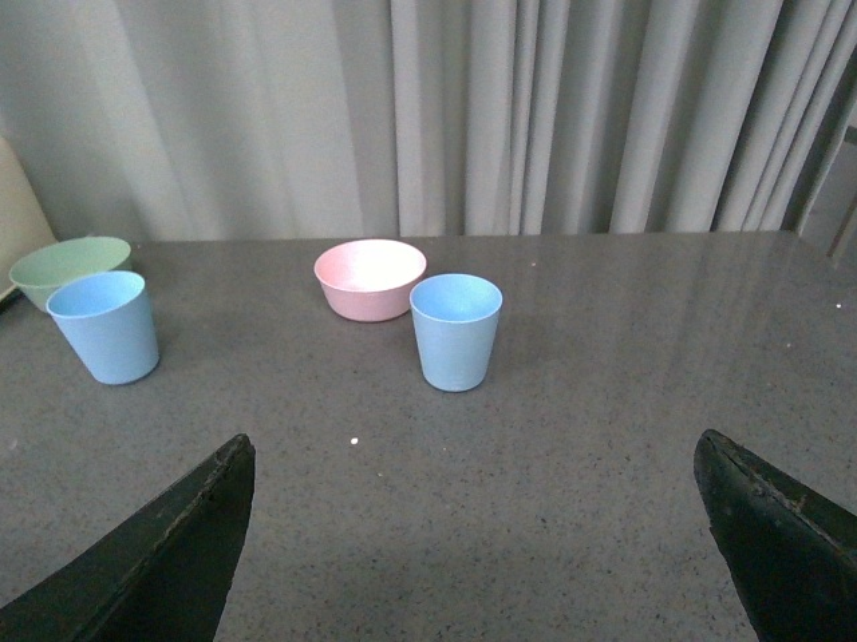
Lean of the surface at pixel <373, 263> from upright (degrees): 39
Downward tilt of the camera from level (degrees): 32
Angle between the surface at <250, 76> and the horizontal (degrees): 84
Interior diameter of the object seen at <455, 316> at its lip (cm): 7
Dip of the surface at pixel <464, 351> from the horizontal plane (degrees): 81
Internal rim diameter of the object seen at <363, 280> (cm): 12
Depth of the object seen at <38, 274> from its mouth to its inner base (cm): 2
